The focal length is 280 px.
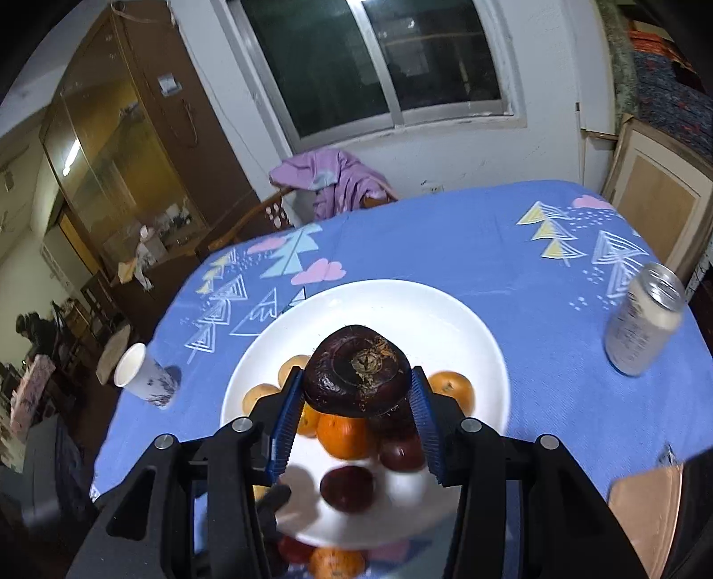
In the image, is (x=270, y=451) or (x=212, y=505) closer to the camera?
(x=212, y=505)

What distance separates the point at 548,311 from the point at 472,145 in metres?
1.071

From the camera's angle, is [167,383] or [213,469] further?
[167,383]

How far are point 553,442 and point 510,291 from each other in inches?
9.51

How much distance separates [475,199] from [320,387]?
418 millimetres

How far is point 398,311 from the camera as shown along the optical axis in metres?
0.280

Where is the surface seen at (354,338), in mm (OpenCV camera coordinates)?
(-2, 15, 121)

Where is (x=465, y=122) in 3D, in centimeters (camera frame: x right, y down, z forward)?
(47.7, -80.7, 95.4)

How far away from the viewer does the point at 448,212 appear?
1.310 feet

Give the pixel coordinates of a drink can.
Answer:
[643, 327]

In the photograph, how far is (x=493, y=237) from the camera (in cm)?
33.4

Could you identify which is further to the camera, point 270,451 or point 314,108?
point 314,108

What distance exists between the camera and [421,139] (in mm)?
1021

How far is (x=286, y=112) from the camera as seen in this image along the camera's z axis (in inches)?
43.56

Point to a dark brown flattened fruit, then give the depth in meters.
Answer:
(356, 382), 0.106 meters

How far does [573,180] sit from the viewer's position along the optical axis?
933mm

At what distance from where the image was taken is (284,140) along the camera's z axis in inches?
46.54

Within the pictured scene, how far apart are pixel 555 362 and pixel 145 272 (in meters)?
1.537

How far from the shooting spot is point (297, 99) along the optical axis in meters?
1.074
